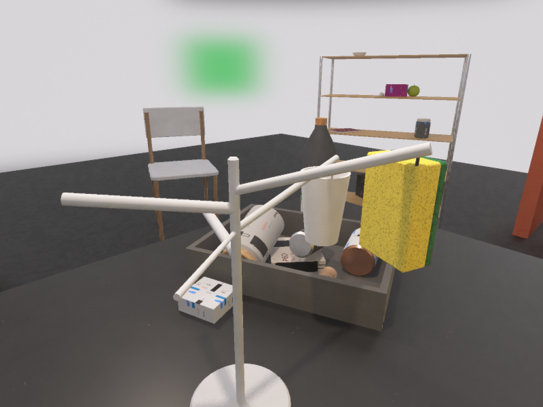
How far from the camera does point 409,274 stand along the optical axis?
785 millimetres

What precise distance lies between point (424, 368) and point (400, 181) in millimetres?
378

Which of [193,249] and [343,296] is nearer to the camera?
[343,296]

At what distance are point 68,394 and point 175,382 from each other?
0.464 feet

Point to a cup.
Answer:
[324,208]

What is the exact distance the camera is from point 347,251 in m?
0.76

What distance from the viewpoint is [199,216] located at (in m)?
2.86

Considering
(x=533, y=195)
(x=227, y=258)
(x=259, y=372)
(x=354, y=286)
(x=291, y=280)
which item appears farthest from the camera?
(x=533, y=195)

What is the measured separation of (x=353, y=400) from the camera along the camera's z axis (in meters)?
0.48

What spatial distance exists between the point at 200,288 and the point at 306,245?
22.0cm

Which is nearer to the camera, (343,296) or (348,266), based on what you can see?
(343,296)

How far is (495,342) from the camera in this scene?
583 mm

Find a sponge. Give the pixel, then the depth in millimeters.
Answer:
[402, 211], 293 millimeters

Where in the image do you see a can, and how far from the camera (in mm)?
(357,257), 752 mm

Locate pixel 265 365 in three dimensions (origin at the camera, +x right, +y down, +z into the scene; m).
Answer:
(-0.010, 0.244, 0.535)

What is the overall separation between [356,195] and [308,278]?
205.7cm

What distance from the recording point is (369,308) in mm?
603

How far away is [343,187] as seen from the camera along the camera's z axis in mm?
497

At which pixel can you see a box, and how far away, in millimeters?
[207, 300], 637 millimeters

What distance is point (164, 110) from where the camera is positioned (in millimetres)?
2504

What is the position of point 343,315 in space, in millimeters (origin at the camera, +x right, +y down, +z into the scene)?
(127, 199, 629)
